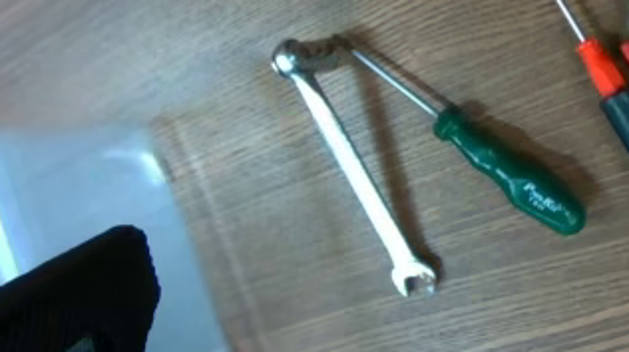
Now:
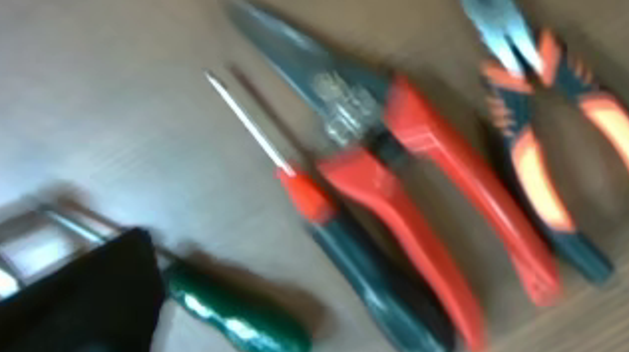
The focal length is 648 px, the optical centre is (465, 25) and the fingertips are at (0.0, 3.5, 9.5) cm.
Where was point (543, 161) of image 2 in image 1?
out of view
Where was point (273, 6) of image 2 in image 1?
out of view
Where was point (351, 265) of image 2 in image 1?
out of view
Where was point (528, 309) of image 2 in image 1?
out of view
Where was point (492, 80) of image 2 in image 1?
out of view
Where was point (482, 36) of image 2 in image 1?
out of view
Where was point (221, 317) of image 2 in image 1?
[506, 172]
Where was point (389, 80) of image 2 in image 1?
out of view
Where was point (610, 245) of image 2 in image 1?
out of view
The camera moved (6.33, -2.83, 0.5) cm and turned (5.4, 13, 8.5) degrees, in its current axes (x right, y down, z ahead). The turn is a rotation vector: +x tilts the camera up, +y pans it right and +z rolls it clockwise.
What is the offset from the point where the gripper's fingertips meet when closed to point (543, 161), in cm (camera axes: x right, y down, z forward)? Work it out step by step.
Match in image 1: out of view, so can't triangulate
Depth by eye ≈ 24.4 cm
Right of the camera = (x - centre x) · depth / focal length = (543 - 465) · 24.4 / 648 = 2.9 cm
Down from the camera = (y - centre y) · depth / focal length = (161 - 25) · 24.4 / 648 = 5.1 cm
Offset = (right, down, depth) - fingertips = (2.9, 5.1, 24.4) - (0.0, 3.5, 9.5) = (2.9, 1.6, 14.9) cm
Between the fingers? no
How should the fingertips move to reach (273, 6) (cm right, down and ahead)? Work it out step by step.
Match in image 1: out of view, so can't triangulate
Depth by eye ≈ 26.9 cm
Right of the camera = (x - centre x) · depth / focal length = (273 - 465) · 26.9 / 648 = -8.0 cm
Down from the camera = (y - centre y) · depth / focal length = (6 - 25) · 26.9 / 648 = -0.8 cm
Offset = (right, down, depth) - fingertips = (-8.0, -0.8, 26.9) - (0.0, 3.5, 9.5) = (-8.0, -4.3, 17.4) cm
Between the fingers? no
